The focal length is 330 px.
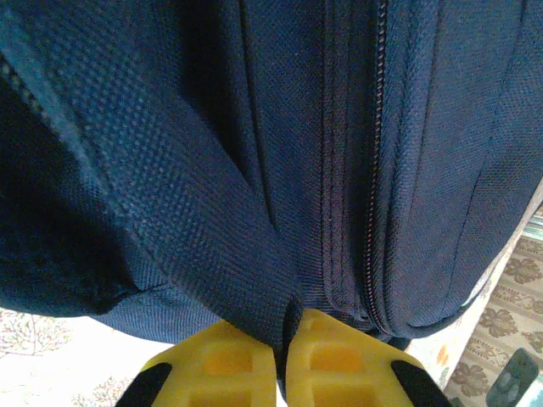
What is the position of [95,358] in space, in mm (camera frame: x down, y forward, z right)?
(77, 163, -89)

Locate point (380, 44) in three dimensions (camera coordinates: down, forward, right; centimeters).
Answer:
(-3.6, 7.3, 2.4)

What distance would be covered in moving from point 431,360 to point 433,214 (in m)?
0.541

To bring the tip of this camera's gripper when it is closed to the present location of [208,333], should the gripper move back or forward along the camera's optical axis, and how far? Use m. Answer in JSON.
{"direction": "back", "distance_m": 0.019}

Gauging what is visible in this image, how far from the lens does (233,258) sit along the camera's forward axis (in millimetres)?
66

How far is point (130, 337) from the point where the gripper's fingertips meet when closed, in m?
0.117

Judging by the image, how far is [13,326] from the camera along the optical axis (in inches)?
5.38

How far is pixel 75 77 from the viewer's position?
47 mm

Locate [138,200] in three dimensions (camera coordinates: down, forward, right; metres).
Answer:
(-0.001, 0.056, -0.023)

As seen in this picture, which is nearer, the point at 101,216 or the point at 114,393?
the point at 101,216

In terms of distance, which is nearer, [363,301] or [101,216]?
[101,216]

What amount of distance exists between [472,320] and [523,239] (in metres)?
0.310

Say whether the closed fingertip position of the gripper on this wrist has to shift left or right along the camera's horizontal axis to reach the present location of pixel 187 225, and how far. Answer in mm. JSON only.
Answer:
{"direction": "left", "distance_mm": 18}

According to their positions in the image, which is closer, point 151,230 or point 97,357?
point 151,230

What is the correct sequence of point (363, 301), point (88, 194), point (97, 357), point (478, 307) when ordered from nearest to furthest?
point (88, 194), point (363, 301), point (97, 357), point (478, 307)

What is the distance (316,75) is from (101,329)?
15.6 cm

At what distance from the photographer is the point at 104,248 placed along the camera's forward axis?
0.086m

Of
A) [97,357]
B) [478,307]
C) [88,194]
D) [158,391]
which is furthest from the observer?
[478,307]

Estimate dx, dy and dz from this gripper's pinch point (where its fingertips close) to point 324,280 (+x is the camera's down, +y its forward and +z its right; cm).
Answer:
(-0.9, 1.5, 1.5)

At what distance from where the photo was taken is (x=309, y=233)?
99 mm

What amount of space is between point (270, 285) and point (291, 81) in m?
0.047

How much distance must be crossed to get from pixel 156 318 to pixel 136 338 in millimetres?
84

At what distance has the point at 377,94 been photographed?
0.259ft

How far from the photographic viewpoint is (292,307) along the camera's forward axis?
2.97 inches

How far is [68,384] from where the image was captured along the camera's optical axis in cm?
15.8

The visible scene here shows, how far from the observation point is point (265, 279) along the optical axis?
7.1 centimetres
